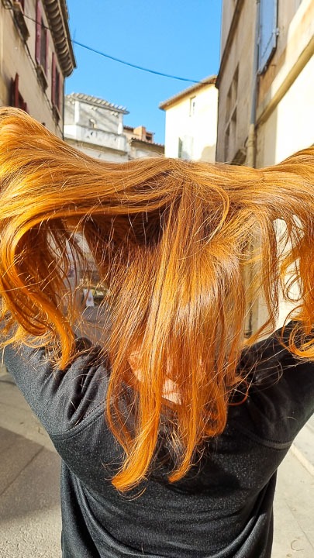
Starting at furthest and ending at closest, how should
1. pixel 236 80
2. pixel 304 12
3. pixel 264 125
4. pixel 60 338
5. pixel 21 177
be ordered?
1. pixel 236 80
2. pixel 264 125
3. pixel 304 12
4. pixel 60 338
5. pixel 21 177

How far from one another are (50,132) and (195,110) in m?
20.7

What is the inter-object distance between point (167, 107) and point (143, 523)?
77.5 feet

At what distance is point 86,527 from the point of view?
2.52 ft

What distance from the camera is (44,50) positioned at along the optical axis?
9711mm

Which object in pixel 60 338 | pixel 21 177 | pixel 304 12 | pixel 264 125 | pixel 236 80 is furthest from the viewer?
pixel 236 80

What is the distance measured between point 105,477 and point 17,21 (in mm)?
7700

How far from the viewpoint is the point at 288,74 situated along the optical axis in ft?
14.0

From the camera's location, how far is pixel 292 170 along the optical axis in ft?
1.88

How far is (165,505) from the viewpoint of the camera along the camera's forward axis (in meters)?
0.66

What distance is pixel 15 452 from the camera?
2715 mm

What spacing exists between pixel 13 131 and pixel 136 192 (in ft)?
0.63

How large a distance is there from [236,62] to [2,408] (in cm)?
842

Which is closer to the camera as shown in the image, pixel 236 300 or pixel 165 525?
pixel 236 300

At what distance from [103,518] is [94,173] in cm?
61

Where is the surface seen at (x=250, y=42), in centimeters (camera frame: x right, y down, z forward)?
(167, -424, 704)

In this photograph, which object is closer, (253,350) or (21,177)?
(21,177)

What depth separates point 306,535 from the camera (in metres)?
2.01

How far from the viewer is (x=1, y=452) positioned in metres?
2.69

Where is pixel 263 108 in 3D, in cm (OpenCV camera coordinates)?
(149, -239, 553)

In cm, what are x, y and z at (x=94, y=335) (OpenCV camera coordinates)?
(-11, 10, 68)

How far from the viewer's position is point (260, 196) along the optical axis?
55 cm

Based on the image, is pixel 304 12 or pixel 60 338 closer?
pixel 60 338
